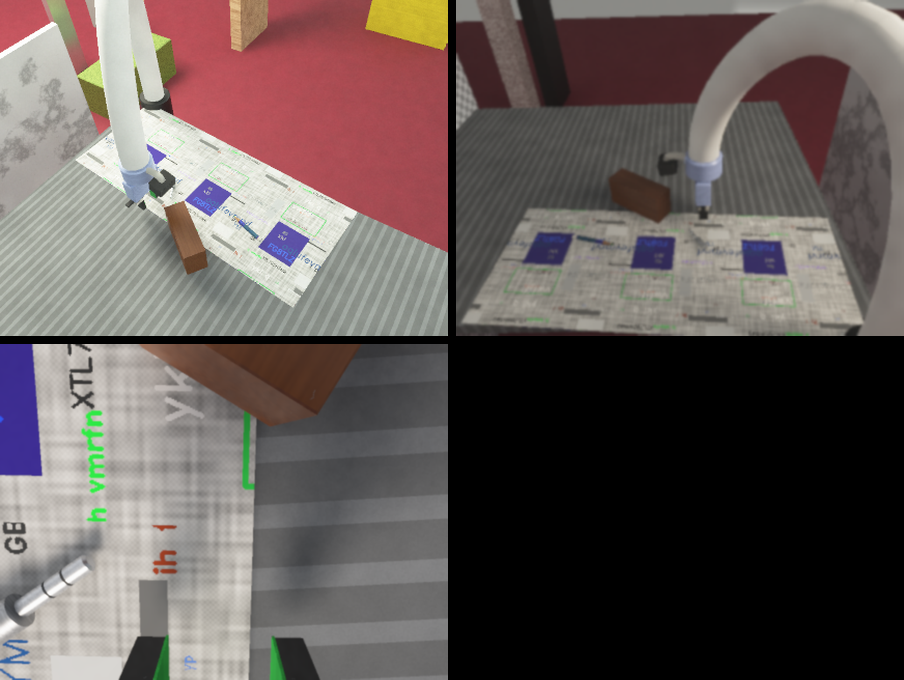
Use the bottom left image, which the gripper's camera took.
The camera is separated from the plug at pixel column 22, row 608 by 125 mm.
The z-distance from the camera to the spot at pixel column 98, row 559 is 131 mm.
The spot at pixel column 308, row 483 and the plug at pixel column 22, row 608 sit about 101 mm from each other.
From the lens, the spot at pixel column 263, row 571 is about 133 mm away.
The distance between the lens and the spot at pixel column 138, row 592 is 133 mm.
